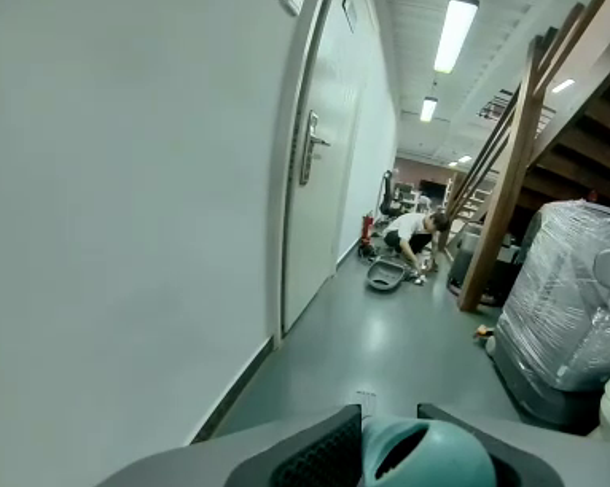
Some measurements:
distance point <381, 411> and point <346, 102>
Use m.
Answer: ~1.84 m.
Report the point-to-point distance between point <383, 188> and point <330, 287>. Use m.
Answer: ~3.35 m.
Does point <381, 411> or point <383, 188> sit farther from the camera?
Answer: Point <383, 188>.
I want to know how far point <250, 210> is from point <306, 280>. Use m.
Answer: ~0.82 m.
